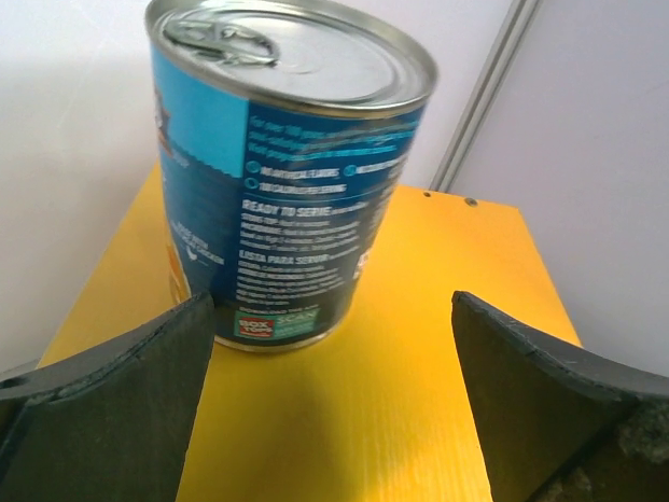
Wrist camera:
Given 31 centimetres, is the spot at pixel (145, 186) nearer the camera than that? Yep
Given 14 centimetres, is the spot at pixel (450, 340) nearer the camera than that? Nope
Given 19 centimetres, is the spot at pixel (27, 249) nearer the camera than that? Nope
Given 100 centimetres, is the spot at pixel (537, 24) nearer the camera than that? Yep
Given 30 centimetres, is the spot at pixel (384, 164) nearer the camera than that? Yep
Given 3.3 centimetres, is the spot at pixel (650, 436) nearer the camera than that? Nope
